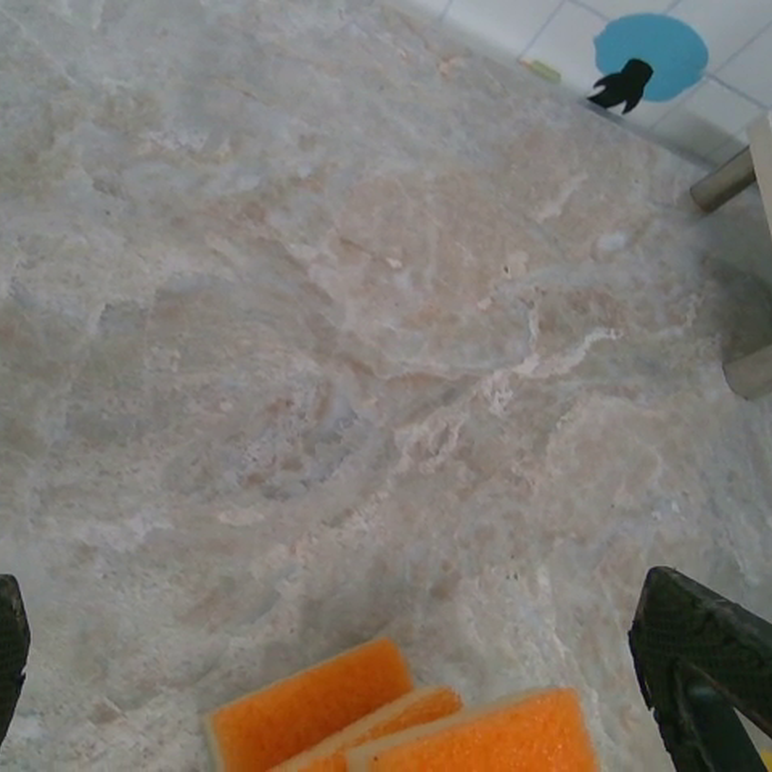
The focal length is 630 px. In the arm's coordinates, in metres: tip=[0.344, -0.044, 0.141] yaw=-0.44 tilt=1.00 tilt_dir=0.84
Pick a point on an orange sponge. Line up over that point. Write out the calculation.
Orange sponge: at (279, 722)
Where the gripper would land: (166, 658)
Error right in the image ≈ 0.033 m
Error up in the image ≈ -0.019 m
Image right, in the arm's axes = (cos(yaw), sin(yaw)) = (cos(-0.44), sin(-0.44)) = (0.905, -0.426)
Image up, in the arm's axes = (-sin(yaw), cos(yaw)) = (0.426, 0.905)
Move = error right * image right + error up * image up = 0.033 * (0.905, -0.426) + (-0.019) * (0.426, 0.905) = (0.022, -0.031) m
New position = tip + move = (0.344, -0.044) + (0.022, -0.031) = (0.366, -0.075) m
Length of the move = sqrt(0.022^2 + (-0.031)^2) = 0.038 m
Lined up to begin with (within 0.02 m)? 0.038 >= 0.02, so no
